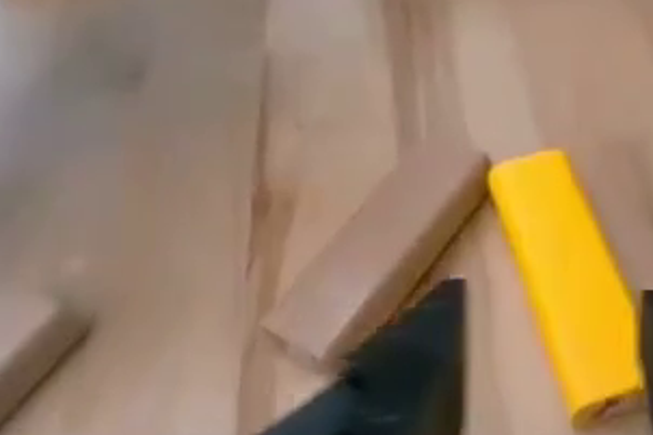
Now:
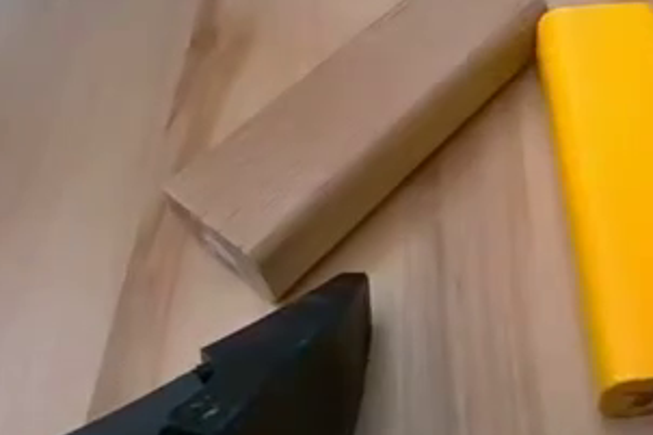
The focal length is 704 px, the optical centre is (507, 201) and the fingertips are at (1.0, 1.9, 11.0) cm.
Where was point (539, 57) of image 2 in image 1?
[492, 195]
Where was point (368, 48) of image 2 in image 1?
[376, 209]
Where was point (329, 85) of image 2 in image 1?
[356, 237]
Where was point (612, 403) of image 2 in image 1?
[579, 419]
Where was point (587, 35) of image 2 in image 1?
[519, 182]
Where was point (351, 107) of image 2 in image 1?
[370, 253]
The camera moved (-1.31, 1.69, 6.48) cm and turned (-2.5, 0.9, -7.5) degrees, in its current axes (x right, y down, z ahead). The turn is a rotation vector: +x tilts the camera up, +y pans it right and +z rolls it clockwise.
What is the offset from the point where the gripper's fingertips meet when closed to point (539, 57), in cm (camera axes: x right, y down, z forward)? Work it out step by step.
Match in image 1: (492, 195)
Lens distortion: small
Corrected for the turn = (492, 195) rotated by (2.5, -0.9, 7.5) degrees = (484, 162)
Parallax in y = 162 − 57 = 105 px
Pixels from centre = 162 − 201 = -39 px
Depth = (focal length × move down − pixels from centre × move ahead) ÷ parallax = (704 × 1.69 − (-39) × 6.48) ÷ 105 = (1189.76 − (-252.72)) ÷ 105 = 1442.48 ÷ 105 = 13.7 cm
Right of the camera = (x − centre x) × depth ÷ focal length = (539 − 507) × 13.7 ÷ 704 = 0.6 cm
Down from the camera = (y − centre y) × depth ÷ focal length = (57 − 201) × 13.7 ÷ 704 = -2.8 cm
Offset = (right, down, depth) − fingertips = (0.6, -2.8, 13.7) − (1.0, 1.9, 11.0) = (-0.4, -4.7, 2.7) cm
Would the fingertips close on that exact spot? no
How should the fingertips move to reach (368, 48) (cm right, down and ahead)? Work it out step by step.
Match in image 1: (376, 209)
Lens distortion: small
Corrected for the turn = (376, 209) rotated by (2.5, -0.9, 7.5) degrees = (367, 160)
Parallax in y = 160 − 48 = 112 px
Pixels from centre = 160 − 201 = -41 px
Depth = (focal length × move down − pixels from centre × move ahead) ÷ parallax = (704 × 1.69 − (-41) × 6.48) ÷ 112 = (1189.76 − (-265.68)) ÷ 112 = 1455.44 ÷ 112 = 13.0 cm
Right of the camera = (x − centre x) × depth ÷ focal length = (368 − 507) × 13.0 ÷ 704 = -2.6 cm
Down from the camera = (y − centre y) × depth ÷ focal length = (48 − 201) × 13.0 ÷ 704 = -2.8 cm
Offset = (right, down, depth) − fingertips = (-2.6, -2.8, 13.0) − (1.0, 1.9, 11.0) = (-3.6, -4.7, 2.0) cm
Would the fingertips close on that exact spot? no
